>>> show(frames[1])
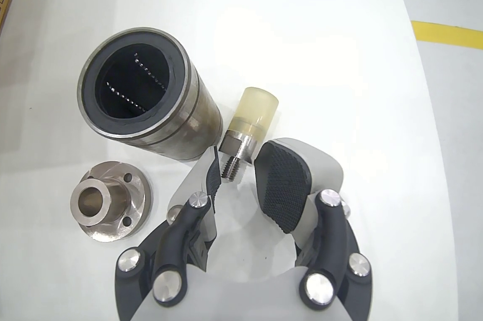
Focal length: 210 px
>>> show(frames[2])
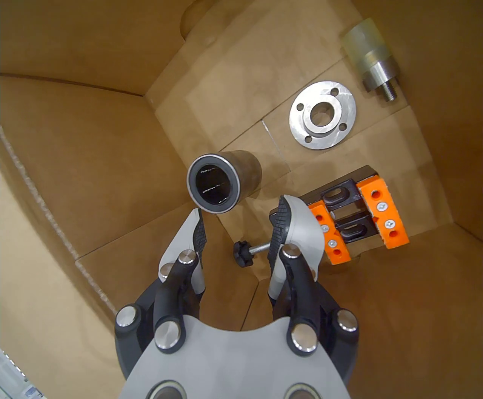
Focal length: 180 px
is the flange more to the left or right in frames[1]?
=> left
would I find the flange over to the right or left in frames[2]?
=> right
